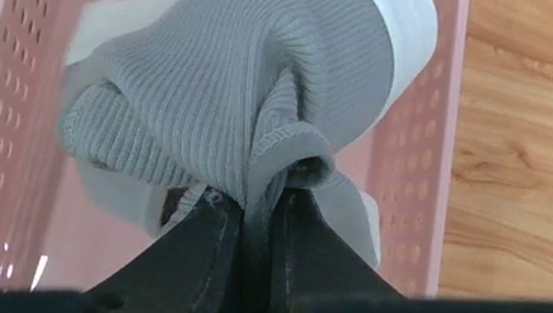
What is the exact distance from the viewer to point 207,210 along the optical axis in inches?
4.43

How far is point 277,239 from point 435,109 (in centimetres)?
22.7

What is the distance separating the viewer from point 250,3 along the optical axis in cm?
13.2

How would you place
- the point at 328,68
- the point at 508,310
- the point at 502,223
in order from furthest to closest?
the point at 502,223 → the point at 328,68 → the point at 508,310

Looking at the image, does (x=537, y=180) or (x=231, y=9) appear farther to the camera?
(x=537, y=180)

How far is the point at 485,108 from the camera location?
393 millimetres

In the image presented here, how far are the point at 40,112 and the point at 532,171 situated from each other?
286 millimetres

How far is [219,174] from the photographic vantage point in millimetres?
121

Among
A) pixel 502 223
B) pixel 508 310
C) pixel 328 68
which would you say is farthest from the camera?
pixel 502 223

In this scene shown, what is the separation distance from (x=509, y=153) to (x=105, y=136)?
31.3 cm

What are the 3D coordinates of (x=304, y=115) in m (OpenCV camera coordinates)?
(0.006, -0.009, 0.132)

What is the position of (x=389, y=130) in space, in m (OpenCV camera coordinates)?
(0.063, -0.015, 0.364)

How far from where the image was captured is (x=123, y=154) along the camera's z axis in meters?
0.134

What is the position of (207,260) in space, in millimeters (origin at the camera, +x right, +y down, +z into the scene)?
(-9, 14, 91)

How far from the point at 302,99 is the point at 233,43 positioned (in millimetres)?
18

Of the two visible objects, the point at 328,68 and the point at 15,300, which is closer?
the point at 15,300

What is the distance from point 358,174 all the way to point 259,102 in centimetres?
24.9

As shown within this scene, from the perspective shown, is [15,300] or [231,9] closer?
[15,300]

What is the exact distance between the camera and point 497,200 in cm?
38.8

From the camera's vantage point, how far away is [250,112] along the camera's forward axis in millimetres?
124

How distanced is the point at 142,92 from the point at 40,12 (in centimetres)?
21.5

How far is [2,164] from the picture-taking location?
312 mm

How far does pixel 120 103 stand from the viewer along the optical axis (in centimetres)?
13.6
